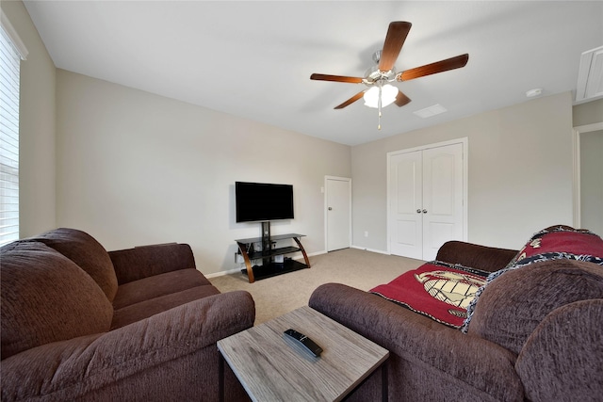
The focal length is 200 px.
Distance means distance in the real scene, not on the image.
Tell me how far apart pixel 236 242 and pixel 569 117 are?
4665 millimetres

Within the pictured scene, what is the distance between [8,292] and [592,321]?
159 centimetres

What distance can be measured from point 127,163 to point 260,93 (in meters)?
1.81

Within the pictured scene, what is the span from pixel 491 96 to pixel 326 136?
2503 millimetres

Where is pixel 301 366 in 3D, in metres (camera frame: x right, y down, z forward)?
(0.00, 0.54, 0.66)

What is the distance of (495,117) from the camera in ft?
10.00

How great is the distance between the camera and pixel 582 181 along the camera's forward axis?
3.08 m

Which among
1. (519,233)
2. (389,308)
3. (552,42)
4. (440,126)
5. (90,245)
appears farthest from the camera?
(440,126)

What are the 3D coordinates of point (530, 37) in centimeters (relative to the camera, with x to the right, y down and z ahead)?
(193, -138, 171)

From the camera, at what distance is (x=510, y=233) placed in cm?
297

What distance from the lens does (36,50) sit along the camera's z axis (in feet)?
5.42

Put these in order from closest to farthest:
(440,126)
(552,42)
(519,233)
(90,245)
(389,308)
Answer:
(389,308), (90,245), (552,42), (519,233), (440,126)

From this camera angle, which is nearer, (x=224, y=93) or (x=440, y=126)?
(x=224, y=93)

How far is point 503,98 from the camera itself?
270 centimetres

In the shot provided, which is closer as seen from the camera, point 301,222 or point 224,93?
point 224,93

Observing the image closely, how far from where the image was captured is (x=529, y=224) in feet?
9.24

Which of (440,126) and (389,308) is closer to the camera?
(389,308)

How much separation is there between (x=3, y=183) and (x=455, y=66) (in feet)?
10.3

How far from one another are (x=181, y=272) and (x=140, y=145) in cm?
175

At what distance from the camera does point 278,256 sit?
3461mm

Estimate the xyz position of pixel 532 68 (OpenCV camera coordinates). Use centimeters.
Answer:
(239, -137, 211)

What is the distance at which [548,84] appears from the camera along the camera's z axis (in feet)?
7.83

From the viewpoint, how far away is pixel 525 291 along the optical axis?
1.99ft
